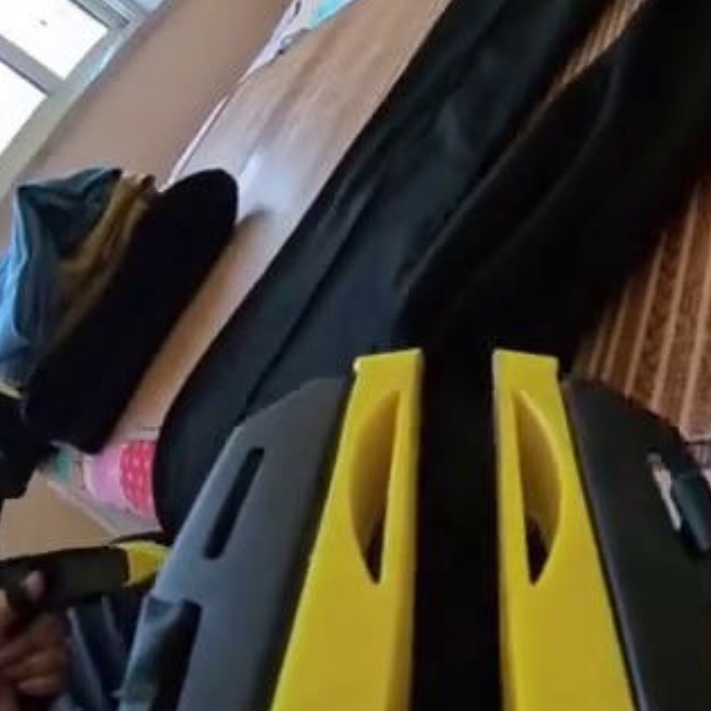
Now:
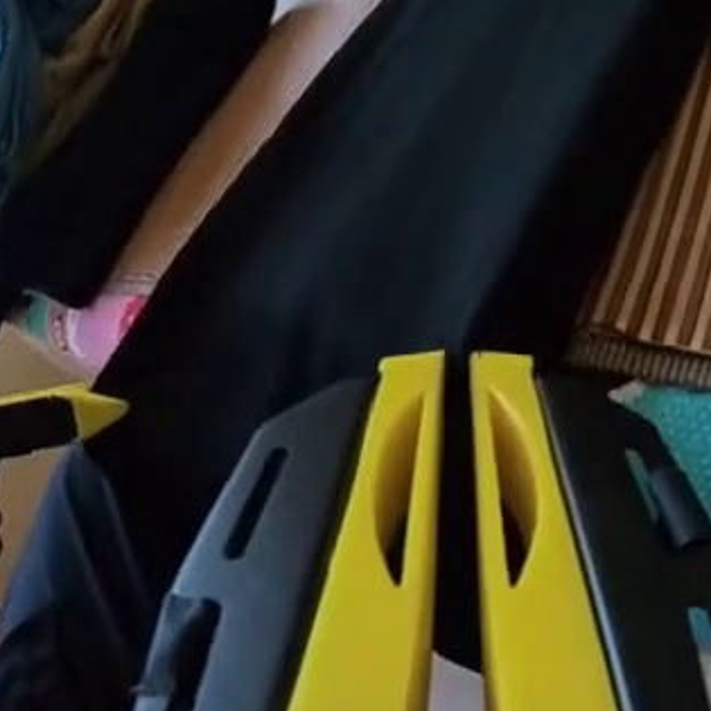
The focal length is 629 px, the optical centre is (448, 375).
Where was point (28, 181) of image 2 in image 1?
[51, 356]
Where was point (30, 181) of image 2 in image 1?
[53, 356]
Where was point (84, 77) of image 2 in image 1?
[92, 277]
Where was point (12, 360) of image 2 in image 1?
[44, 503]
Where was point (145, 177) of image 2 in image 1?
[143, 352]
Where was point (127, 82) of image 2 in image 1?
[126, 278]
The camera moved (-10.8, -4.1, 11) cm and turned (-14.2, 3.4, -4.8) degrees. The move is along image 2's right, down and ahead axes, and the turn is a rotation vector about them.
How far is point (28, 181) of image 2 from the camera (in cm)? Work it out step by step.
In image 1: (51, 356)
Lens distortion: too large to triangulate
Estimated depth: about 47.5 cm
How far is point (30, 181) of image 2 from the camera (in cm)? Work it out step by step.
In image 1: (53, 356)
Lens distortion: too large to triangulate
Estimated depth: about 47.6 cm
